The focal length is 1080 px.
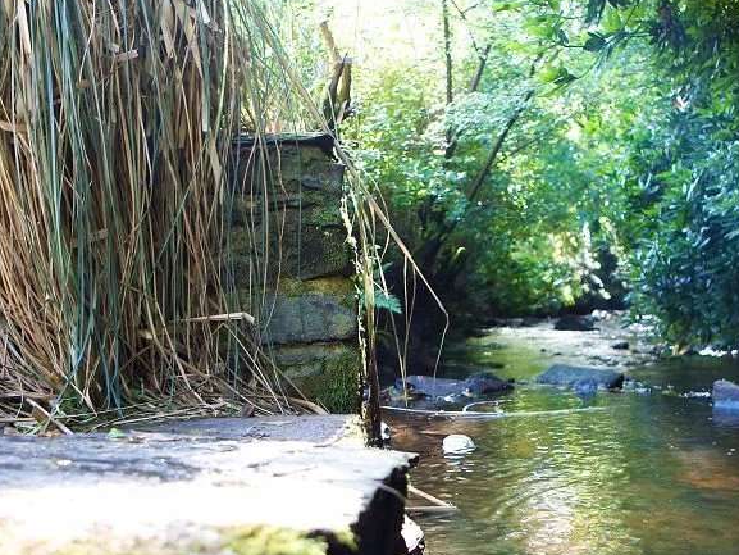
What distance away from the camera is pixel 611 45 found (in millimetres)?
4720

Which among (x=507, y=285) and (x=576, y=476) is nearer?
(x=576, y=476)

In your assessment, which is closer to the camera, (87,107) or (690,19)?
(87,107)

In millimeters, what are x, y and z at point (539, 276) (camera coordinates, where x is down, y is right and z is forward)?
(-17, 2048, 12886)

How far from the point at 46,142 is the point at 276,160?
2.15 ft

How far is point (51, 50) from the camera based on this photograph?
91.6 inches

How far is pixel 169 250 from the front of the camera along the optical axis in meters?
2.59

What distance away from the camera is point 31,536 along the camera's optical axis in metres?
1.17

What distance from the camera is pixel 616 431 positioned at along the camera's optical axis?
5.00m

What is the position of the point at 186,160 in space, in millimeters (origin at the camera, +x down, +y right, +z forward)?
(-274, -430, 2618)

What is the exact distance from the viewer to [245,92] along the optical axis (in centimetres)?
273

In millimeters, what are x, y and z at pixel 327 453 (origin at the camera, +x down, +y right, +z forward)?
(295, -70, 1819)

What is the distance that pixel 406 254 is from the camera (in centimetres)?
234

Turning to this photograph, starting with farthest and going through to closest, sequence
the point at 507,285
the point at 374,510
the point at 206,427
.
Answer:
the point at 507,285 → the point at 206,427 → the point at 374,510

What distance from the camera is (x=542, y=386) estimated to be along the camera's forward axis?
7187mm

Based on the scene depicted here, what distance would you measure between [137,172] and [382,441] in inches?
45.7

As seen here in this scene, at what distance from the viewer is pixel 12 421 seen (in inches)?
84.5

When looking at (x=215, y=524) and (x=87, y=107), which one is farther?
(x=87, y=107)

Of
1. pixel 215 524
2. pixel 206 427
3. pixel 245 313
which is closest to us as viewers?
pixel 215 524

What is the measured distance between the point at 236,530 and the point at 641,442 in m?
3.71

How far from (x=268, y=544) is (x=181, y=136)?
1.55 metres

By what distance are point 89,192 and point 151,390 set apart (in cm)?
47

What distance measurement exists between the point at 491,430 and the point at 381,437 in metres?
2.15
